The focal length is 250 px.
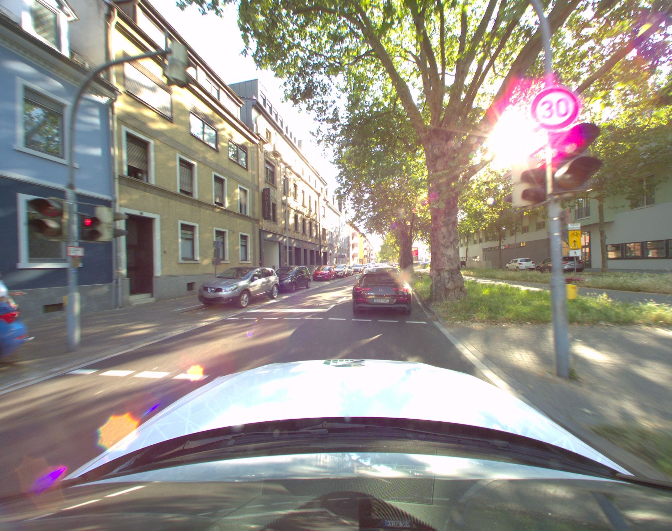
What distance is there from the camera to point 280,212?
77.4 feet

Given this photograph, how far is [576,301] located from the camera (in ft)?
22.6

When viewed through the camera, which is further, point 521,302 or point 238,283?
point 238,283

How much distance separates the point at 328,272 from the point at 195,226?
12893mm

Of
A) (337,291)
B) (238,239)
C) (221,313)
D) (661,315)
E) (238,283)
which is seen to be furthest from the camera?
(238,239)

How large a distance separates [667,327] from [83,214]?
12110mm

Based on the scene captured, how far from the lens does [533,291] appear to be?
1001 cm

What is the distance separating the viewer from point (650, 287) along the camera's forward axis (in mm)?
8968

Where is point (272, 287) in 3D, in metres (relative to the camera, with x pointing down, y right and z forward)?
(1.09, -3.29, 12.10)

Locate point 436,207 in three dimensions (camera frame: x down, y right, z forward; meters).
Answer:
(-1.56, 2.67, 7.00)

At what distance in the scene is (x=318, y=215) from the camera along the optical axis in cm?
3604

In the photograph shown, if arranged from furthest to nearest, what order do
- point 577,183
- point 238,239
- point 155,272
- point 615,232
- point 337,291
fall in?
point 615,232, point 238,239, point 337,291, point 155,272, point 577,183

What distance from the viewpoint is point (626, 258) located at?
21.8m

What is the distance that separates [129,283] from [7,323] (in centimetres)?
678

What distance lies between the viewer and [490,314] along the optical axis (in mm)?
6536

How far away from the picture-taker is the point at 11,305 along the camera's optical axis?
4219mm

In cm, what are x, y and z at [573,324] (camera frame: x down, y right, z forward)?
(132, 518, 560)

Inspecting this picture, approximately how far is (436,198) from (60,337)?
10.2 m

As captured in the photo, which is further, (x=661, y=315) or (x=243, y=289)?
(x=243, y=289)

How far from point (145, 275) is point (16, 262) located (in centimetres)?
431

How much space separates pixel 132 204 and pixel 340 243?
135ft

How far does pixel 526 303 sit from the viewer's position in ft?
24.4

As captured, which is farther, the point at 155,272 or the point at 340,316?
the point at 155,272
